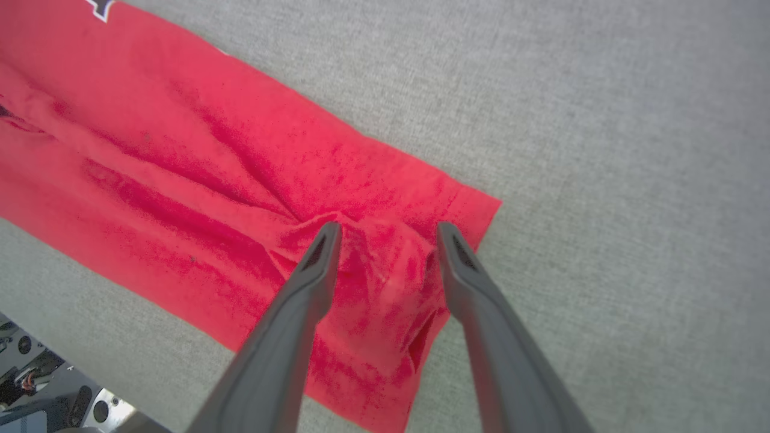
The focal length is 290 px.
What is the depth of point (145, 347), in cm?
14.7
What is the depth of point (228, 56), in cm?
15.1
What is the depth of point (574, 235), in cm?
12.8
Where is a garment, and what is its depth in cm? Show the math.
Pixel: (180, 170)
Edge pixels: (156, 303), (277, 82)
Apparent size = √((277 − 156)² + (303 − 82)²) = 252 px
Physical size ≈ 12.7 cm
Distance = focal length × physical size ÷ apparent size = 290 × 12.7 ÷ 252 = 14.6 cm
